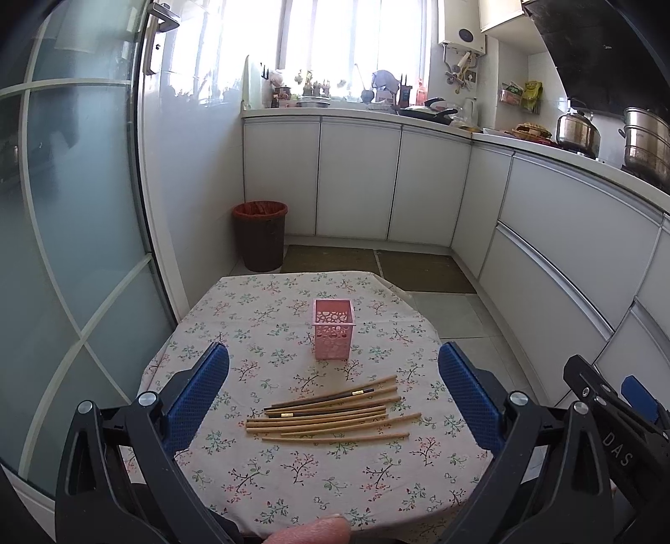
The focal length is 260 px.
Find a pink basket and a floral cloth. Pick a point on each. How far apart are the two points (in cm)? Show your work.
Pink basket: at (333, 314), depth ≈ 50.9 cm
Floral cloth: at (266, 486), depth ≈ 26.8 cm
Gap in the image plane ≈ 24.5 cm
Depth gap = 50.9 − 26.8 = 24.1 cm
Distance = √(gap in the image plane² + depth gap²) = √(24.5² + 24.1²) = 34.4 cm
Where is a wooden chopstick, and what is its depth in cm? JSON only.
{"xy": [413, 416], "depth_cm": 38.4}
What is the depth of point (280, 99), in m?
1.424
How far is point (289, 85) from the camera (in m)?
1.421
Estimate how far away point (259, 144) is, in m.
1.149
